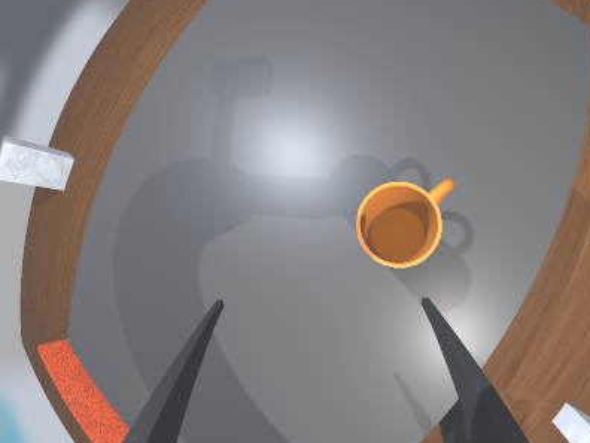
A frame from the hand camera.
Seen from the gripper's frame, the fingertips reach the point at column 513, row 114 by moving 25.3 cm to the right, 12.7 cm up and 21.1 cm forward.
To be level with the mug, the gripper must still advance 17.7 cm.
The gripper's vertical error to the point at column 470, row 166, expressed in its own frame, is 4.8 cm up.
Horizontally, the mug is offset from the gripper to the right.
